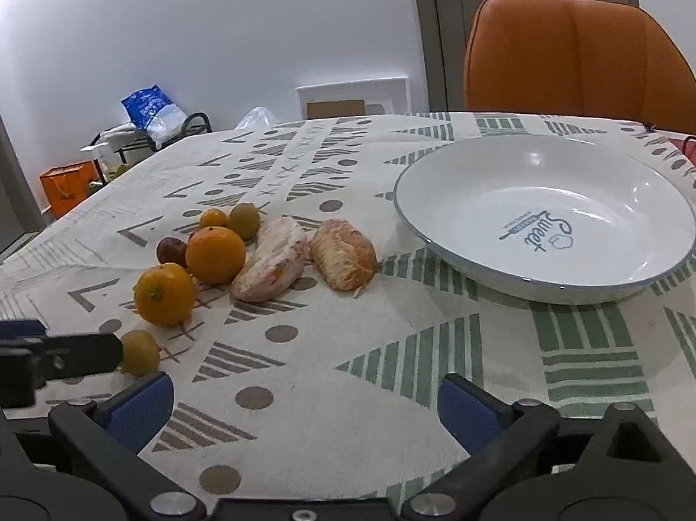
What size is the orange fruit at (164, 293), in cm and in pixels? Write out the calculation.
True size ≈ 3.8 cm
Edge pixels: (164, 264), (164, 326)
Apparent size = 326 − 264 = 62 px
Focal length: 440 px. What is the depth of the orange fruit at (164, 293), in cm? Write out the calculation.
Distance = focal length × true size ÷ apparent size = 440 × 3.8 ÷ 62 = 27.0 cm
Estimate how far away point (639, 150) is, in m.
0.34
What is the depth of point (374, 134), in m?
0.48
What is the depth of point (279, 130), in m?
0.57
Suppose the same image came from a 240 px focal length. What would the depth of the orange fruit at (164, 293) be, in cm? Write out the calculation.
Distance = focal length × true size ÷ apparent size = 240 × 3.8 ÷ 62 = 14.7 cm
